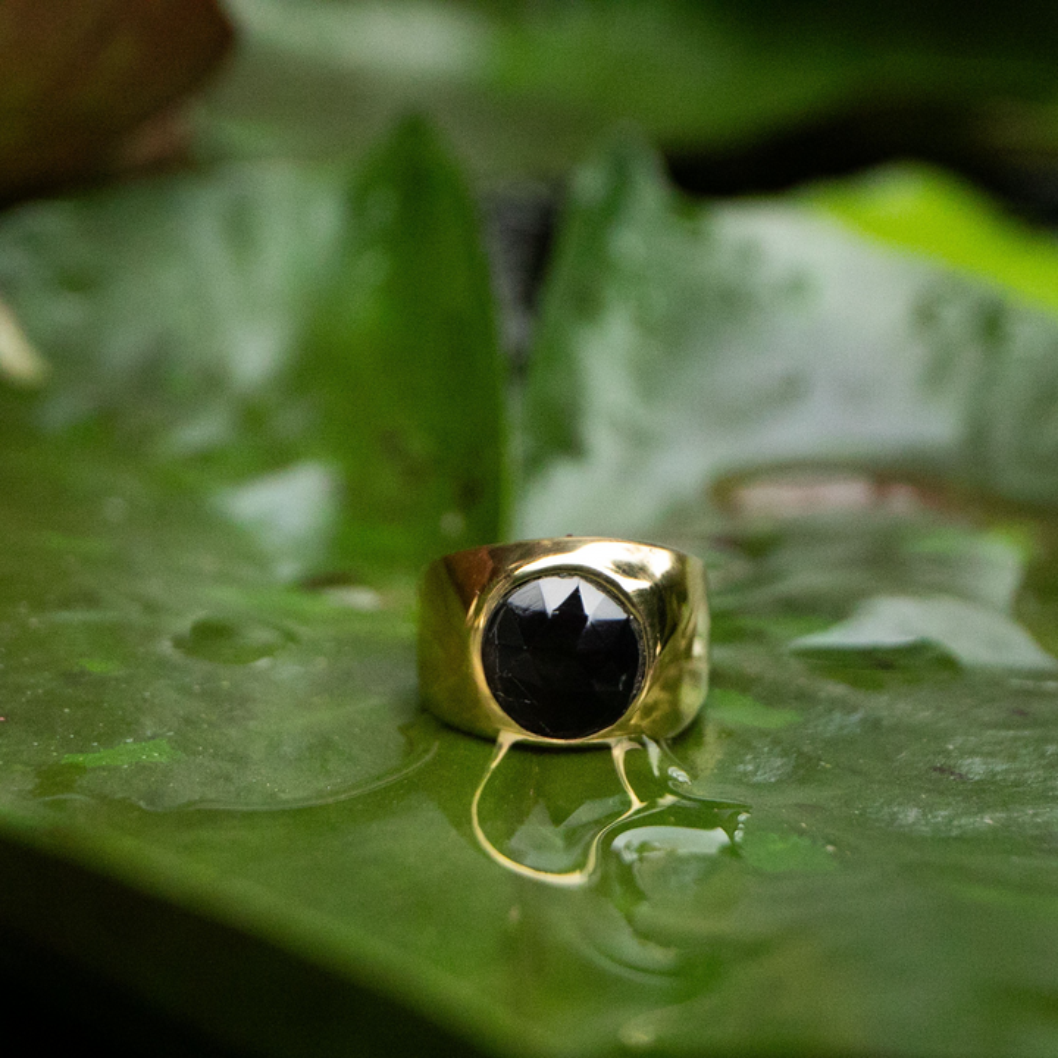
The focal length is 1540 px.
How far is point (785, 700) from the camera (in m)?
0.12
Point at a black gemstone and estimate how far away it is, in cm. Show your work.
Pixel: (563, 657)
Edge pixels: (523, 584), (601, 729)
Apparent size = √((601 − 523)² + (729 − 584)²) = 165 px
True size ≈ 1.3 cm
Depth = focal length × true size / apparent size = 1540 × 1.3 / 165 = 12.1 cm
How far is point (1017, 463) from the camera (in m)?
0.16
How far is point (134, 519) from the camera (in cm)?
13.8
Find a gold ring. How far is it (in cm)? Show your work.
Pixel: (563, 639)
Edge pixels: (419, 639), (704, 639)
Apparent size = 704 − 419 = 285 px
True size ≈ 2.2 cm
Depth = focal length × true size / apparent size = 1540 × 2.2 / 285 = 11.9 cm
